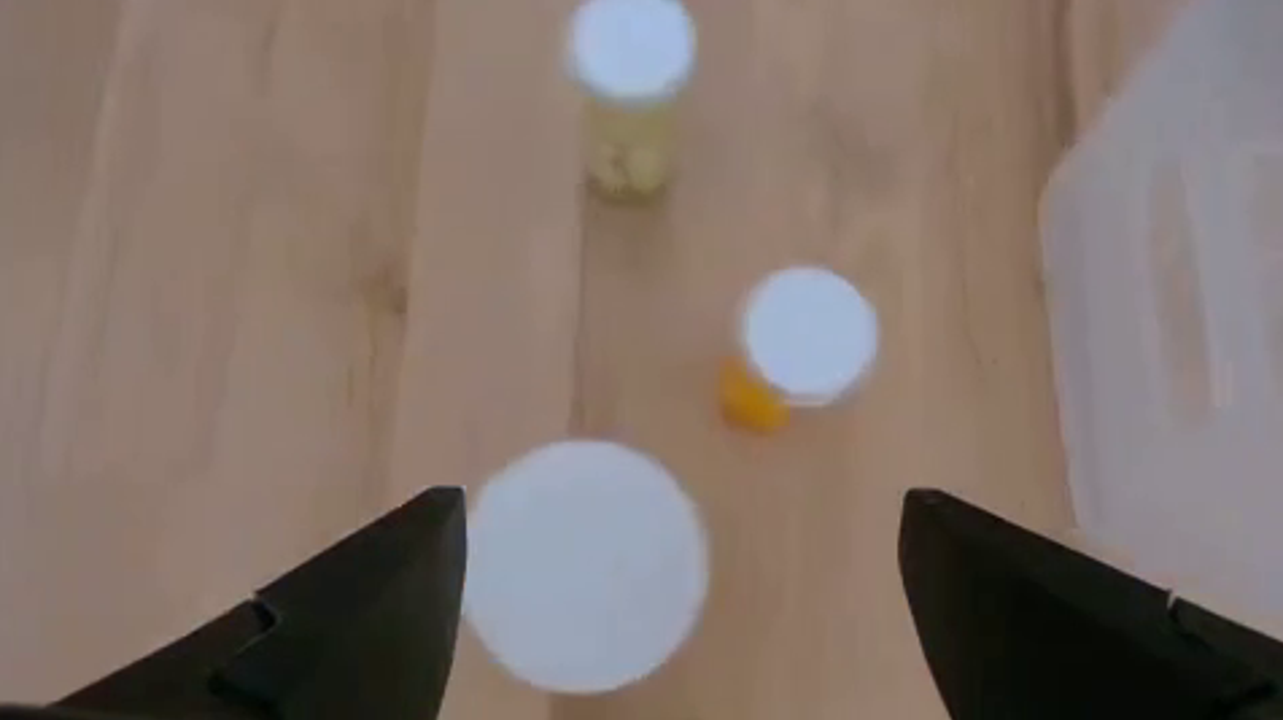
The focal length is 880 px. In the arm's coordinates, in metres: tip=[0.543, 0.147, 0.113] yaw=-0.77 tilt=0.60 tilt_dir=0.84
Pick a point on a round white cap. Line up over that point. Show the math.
Round white cap: at (812, 327)
Going straight down, the gripper lands at: (681, 539)
Offset right in the image ≈ 0.025 m
Offset up in the image ≈ 0.040 m
Image right, in the arm's axes = (cos(yaw), sin(yaw)) = (cos(-0.77), sin(-0.77)) = (0.718, -0.696)
Image up, in the arm's axes = (-sin(yaw), cos(yaw)) = (0.696, 0.718)
Move = offset right · image right + offset up · image up = 0.025 · (0.718, -0.696) + 0.040 · (0.696, 0.718) = (0.046, 0.011) m
Target = tip + move = (0.543, 0.147) + (0.046, 0.011) = (0.589, 0.158) m
Distance to move = √(0.046² + 0.011²) = 0.047 m
Lined up before moving (within 0.02 m)? 0.047 ≥ 0.02, so no
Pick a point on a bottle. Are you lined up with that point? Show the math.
Bottle: at (632, 28)
Going straight down, the gripper lands at: (681, 539)
Offset right in the image ≈ -0.008 m
Offset up in the image ≈ 0.105 m
Image right, in the arm's axes = (cos(yaw), sin(yaw)) = (cos(-0.77), sin(-0.77)) = (0.718, -0.696)
Image up, in the arm's axes = (-sin(yaw), cos(yaw)) = (0.696, 0.718)
Move = offset right · image right + offset up · image up = -0.008 · (0.718, -0.696) + 0.105 · (0.696, 0.718) = (0.067, 0.081) m
Target = tip + move = (0.543, 0.147) + (0.067, 0.081) = (0.610, 0.228) m
Distance to move = √(0.067² + 0.081²) = 0.105 m
Lined up (within 0.02 m)? 0.105 ≥ 0.02, so no
